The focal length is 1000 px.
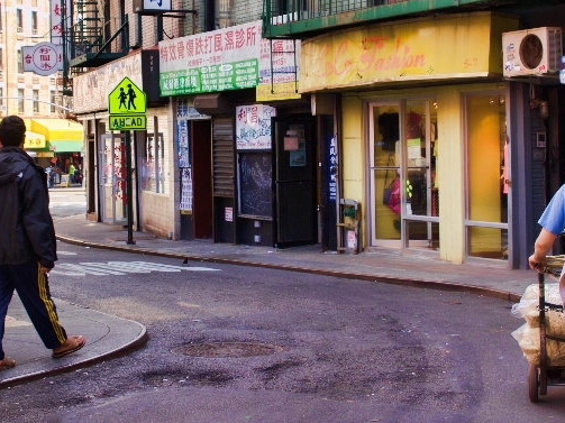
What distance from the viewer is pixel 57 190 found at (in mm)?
54272

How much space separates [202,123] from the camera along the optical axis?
71.0 feet

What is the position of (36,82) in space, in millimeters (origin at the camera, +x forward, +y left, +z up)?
(63404, 15761, 8263)

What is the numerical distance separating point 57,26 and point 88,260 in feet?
56.9

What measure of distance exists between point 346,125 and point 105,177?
12.3 meters

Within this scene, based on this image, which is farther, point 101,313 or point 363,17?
point 363,17

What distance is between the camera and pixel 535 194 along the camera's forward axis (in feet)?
46.4

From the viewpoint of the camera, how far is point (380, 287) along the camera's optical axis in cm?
1317

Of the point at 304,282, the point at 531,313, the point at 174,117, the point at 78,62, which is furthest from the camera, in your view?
the point at 78,62

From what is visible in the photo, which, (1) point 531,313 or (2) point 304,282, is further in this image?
(2) point 304,282

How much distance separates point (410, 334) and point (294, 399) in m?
2.74

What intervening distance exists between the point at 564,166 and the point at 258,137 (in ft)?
23.3

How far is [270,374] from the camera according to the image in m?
7.64

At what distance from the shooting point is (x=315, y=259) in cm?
1665

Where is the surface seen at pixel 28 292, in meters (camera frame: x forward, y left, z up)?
(7.72, 1.96, -0.62)

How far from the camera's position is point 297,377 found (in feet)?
24.6

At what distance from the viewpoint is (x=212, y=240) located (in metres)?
21.3

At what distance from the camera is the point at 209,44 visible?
65.7 feet

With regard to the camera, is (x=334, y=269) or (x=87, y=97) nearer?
(x=334, y=269)

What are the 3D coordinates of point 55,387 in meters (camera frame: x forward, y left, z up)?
(7.28, 1.64, -1.27)

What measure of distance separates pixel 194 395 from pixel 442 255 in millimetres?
9122

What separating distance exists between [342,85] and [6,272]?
31.3 feet

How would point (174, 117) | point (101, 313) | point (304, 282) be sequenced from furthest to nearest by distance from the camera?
point (174, 117), point (304, 282), point (101, 313)
